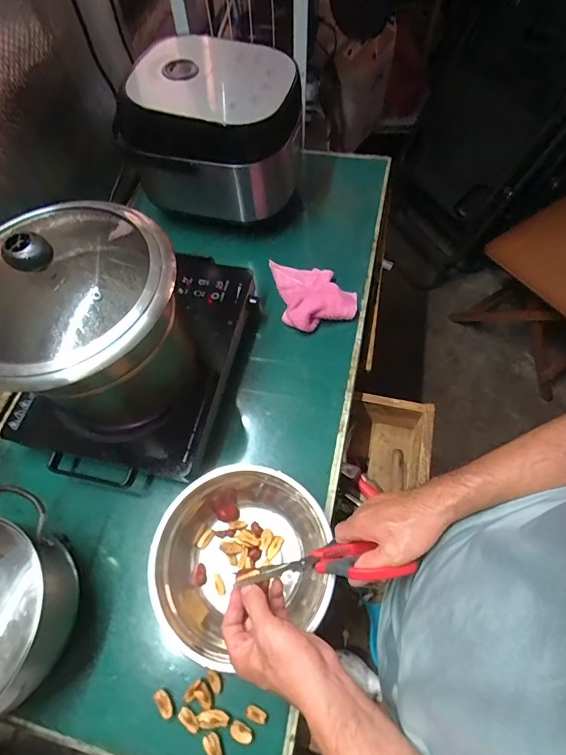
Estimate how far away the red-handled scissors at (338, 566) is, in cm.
43.2
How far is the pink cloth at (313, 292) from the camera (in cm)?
74.8
